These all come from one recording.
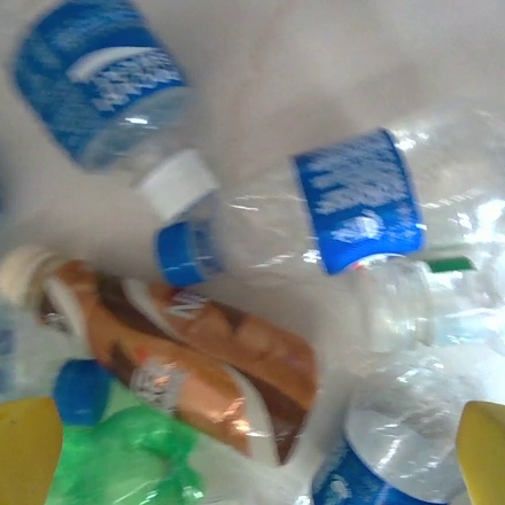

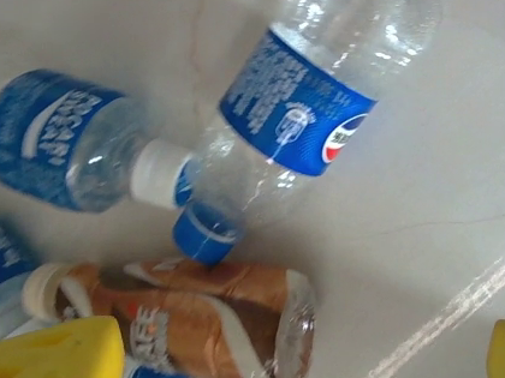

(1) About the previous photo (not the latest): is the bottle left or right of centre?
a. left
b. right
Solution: b. right
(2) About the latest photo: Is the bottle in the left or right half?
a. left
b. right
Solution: b. right
